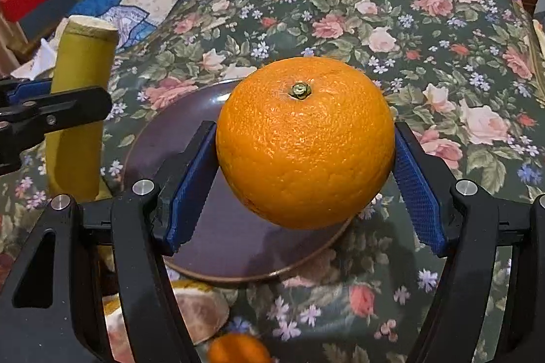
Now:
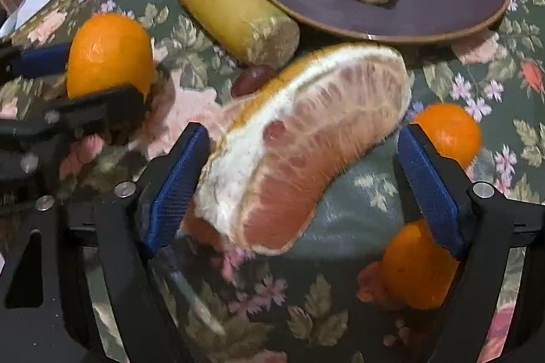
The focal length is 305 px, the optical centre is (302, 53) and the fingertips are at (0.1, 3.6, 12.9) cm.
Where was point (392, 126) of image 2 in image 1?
[206, 335]
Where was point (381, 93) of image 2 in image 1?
[192, 316]
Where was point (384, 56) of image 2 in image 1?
[191, 293]
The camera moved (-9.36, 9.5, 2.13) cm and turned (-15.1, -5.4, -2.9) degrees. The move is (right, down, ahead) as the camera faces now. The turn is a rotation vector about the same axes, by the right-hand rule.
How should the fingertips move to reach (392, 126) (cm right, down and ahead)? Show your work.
Same point in image 1: (206, 335)
Lens distortion: too large to triangulate
Depth by eye ~ 13.8 cm
Right of the camera ~ 4.3 cm
Down from the camera ~ 3.5 cm
From the fingertips = (right, down, depth) - fingertips = (4.3, 3.5, 13.8) - (0.1, 3.6, 12.9) = (4.2, -0.1, 0.9) cm
Between the fingers? maybe
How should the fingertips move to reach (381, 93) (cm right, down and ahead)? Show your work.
Same point in image 1: (192, 316)
Lens distortion: too large to triangulate
Depth by eye ~ 13.4 cm
Right of the camera = (x - centre x) * depth / focal length = (381 - 302) * 13.4 / 305 = 3.5 cm
Down from the camera = (y - centre y) * depth / focal length = (93 - 53) * 13.4 / 305 = 1.8 cm
From the fingertips = (right, down, depth) - fingertips = (3.5, 1.8, 13.4) - (0.1, 3.6, 12.9) = (3.4, -1.8, 0.5) cm
Between the fingers? maybe
